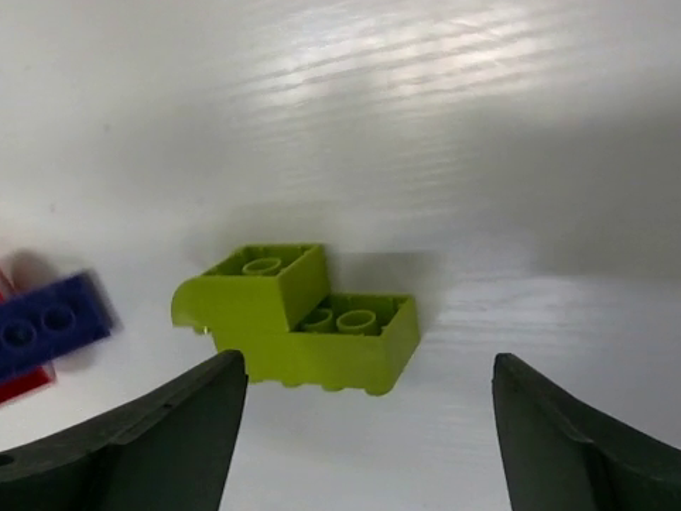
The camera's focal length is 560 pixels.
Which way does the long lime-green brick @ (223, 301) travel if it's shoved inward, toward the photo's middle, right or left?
Right.
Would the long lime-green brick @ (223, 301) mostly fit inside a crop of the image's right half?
No.
